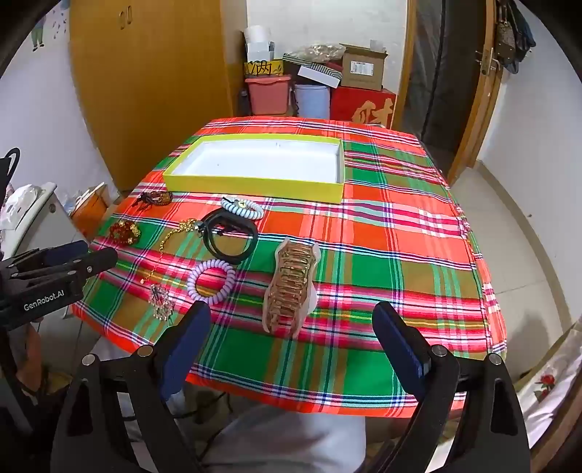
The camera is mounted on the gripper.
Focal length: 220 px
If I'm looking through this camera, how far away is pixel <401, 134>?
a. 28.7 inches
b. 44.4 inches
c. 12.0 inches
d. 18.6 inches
d
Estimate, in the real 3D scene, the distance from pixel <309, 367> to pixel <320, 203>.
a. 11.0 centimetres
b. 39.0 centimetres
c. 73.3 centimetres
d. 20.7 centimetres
d
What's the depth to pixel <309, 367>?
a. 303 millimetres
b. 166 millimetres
b
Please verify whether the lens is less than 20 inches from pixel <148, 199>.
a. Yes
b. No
a
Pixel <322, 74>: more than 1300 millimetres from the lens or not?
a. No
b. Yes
a
